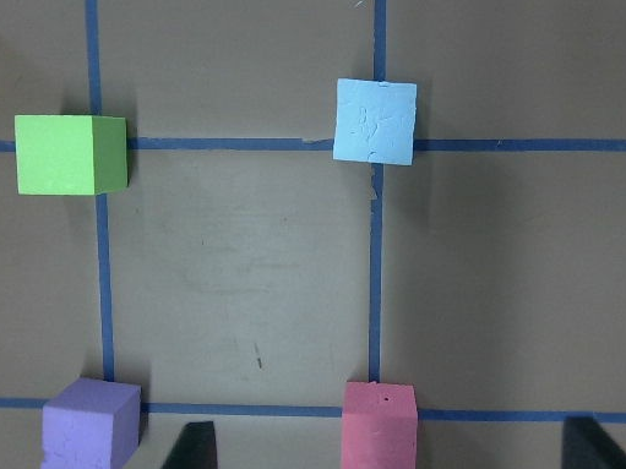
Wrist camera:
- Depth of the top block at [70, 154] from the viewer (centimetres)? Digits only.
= 43.0
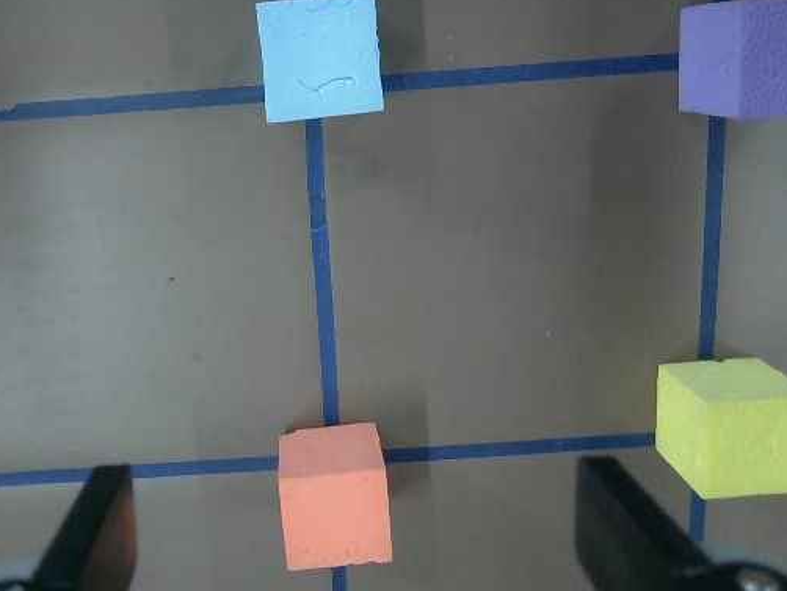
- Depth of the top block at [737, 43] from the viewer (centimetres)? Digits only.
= 35.9
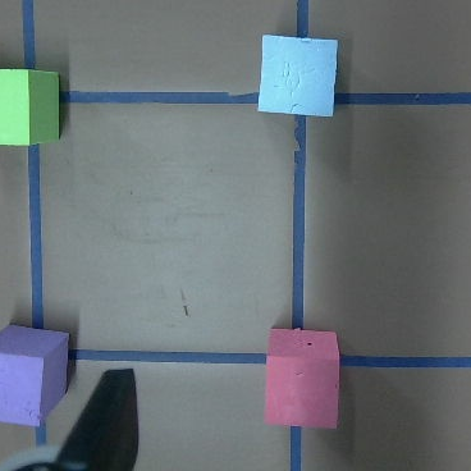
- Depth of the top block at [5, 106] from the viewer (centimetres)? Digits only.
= 47.0
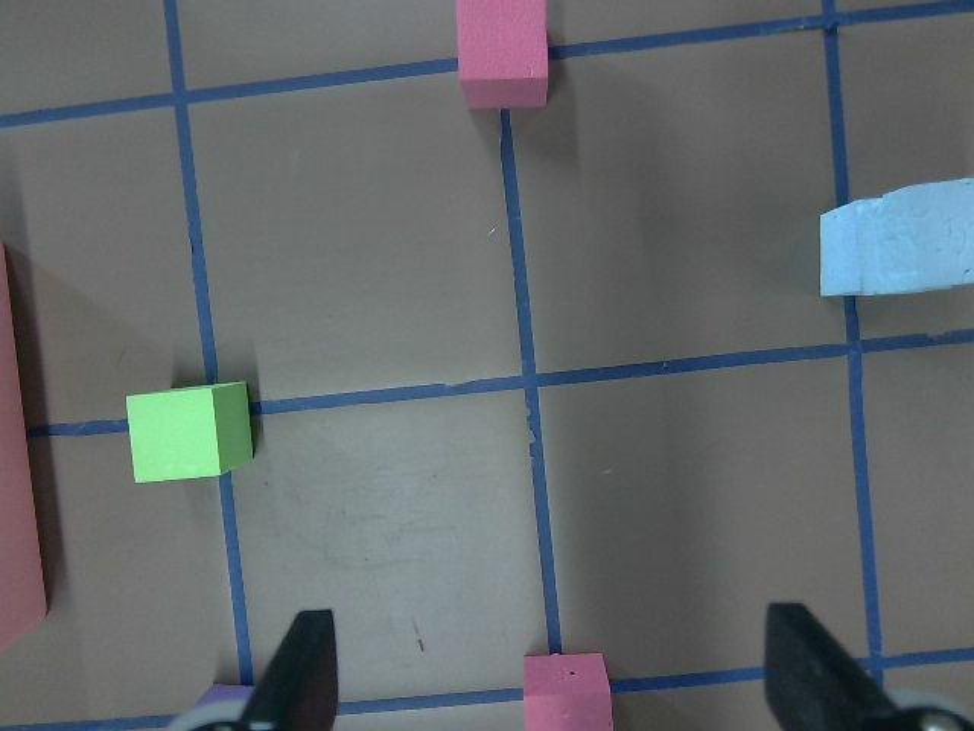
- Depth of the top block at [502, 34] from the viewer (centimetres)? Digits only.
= 46.2
